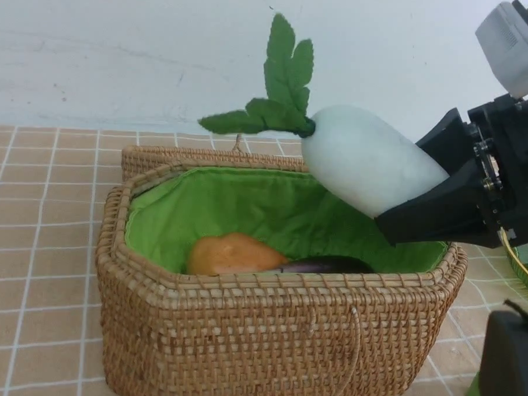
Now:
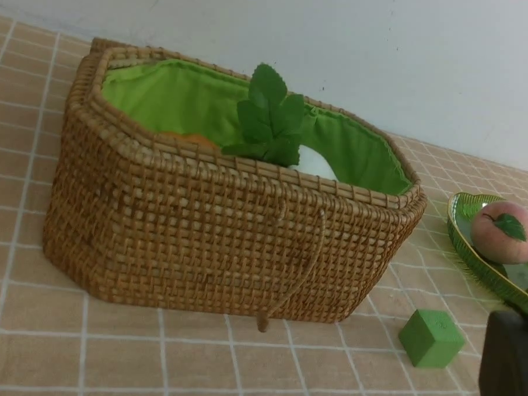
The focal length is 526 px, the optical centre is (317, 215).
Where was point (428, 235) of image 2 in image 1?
[487, 262]
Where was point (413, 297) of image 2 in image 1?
[476, 346]
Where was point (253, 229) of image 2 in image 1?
[290, 338]
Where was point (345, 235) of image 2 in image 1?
[383, 323]
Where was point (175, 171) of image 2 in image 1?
[202, 307]
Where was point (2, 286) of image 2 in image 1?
out of view
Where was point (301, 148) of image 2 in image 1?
moved
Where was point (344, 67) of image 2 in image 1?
[373, 97]
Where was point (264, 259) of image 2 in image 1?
[308, 361]
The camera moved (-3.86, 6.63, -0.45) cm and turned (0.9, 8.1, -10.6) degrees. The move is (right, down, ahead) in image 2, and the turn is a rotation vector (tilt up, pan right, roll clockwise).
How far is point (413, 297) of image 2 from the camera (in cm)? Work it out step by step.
In image 1: (476, 346)
Lens distortion: small
Corrected for the turn = (476, 346) rotated by (-0.9, -8.1, 10.6) degrees = (372, 371)
Parallax in y = 371 - 297 = 74 px
Pixels from centre = 371 - 215 = 156 px
Depth = (focal length · move down - pixels from centre · move ahead) / parallax = (526 · 6.63 - 156 · (-0.45)) / 74 = (3487.38 - (-70.2)) / 74 = 3557.58 / 74 = 48.1 cm
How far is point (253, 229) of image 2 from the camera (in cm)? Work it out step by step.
In image 1: (290, 338)
Lens distortion: small
Corrected for the turn = (290, 338) rotated by (-0.9, -8.1, 10.6) degrees = (191, 335)
Parallax in y = 335 - 229 = 106 px
Pixels from centre = 335 - 215 = 120 px
Depth = (focal length · move down - pixels from centre · move ahead) / parallax = (526 · 6.63 - 120 · (-0.45)) / 106 = (3487.38 - (-54)) / 106 = 3541.38 / 106 = 33.4 cm
